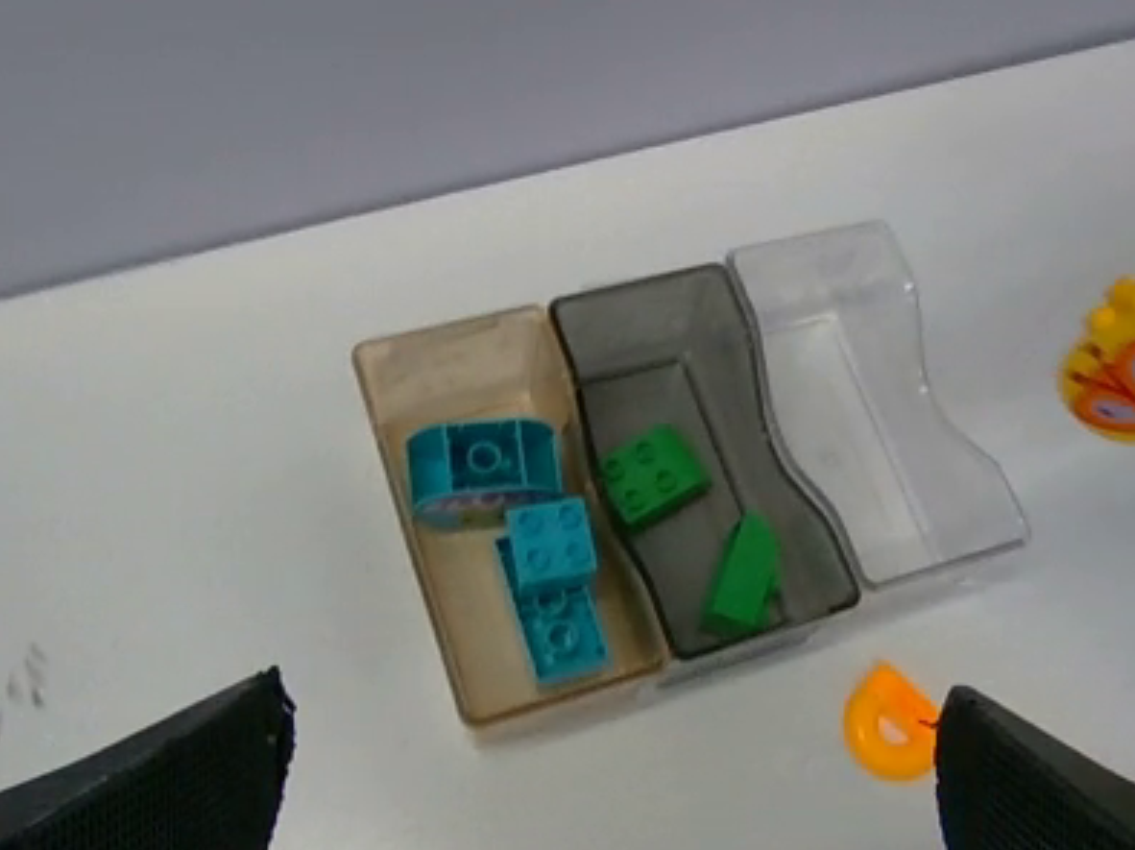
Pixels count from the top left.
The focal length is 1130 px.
Q1. Does the green lego seen at 649,476 fit in 2.7 centimeters of space side to side? (Y/N)
A1. N

Q2. Tell me how far into the scene the green lego seen at 649,476 sits, measured from the camera.
A2. roughly 49.2 centimeters

